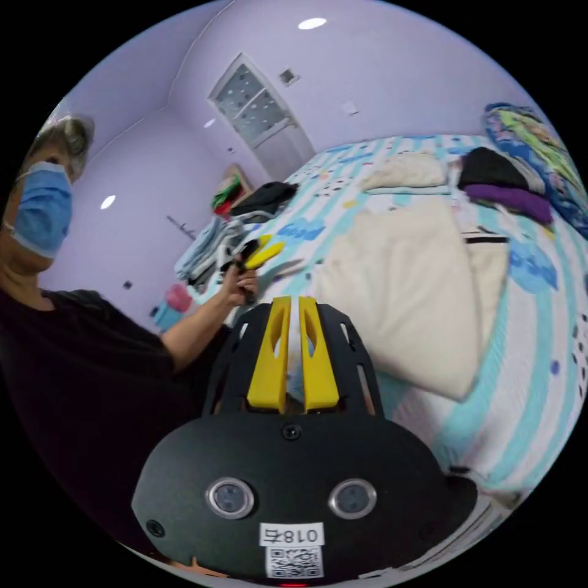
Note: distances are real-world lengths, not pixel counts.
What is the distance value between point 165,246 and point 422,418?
2908mm

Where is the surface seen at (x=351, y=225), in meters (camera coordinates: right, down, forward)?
(0.162, -0.215, 0.458)

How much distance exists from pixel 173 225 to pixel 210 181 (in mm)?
870

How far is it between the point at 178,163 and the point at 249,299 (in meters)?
2.838

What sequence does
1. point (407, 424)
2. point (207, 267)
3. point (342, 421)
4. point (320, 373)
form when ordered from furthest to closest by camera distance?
point (207, 267) > point (407, 424) > point (320, 373) > point (342, 421)

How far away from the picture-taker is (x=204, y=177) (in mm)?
2013

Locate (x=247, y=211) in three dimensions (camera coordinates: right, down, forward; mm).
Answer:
(-258, -475, 840)

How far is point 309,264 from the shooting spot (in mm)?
457

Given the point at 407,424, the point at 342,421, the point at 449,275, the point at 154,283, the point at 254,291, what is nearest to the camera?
the point at 342,421

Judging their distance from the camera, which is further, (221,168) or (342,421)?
(221,168)

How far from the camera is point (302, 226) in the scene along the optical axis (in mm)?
607

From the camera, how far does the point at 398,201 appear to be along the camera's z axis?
42.1 centimetres

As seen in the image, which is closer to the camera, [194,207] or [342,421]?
[342,421]

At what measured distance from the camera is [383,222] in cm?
38.6

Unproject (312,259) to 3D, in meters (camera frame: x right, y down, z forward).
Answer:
(0.045, -0.112, 0.465)

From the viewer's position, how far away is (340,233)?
47.0 cm

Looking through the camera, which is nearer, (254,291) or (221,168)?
(254,291)

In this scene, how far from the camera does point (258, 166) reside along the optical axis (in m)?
1.816

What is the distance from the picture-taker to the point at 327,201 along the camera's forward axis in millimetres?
628

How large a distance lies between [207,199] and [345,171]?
2.313m

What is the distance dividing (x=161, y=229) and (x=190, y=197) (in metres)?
0.632

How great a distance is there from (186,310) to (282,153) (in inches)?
95.35

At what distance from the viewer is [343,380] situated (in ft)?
0.218
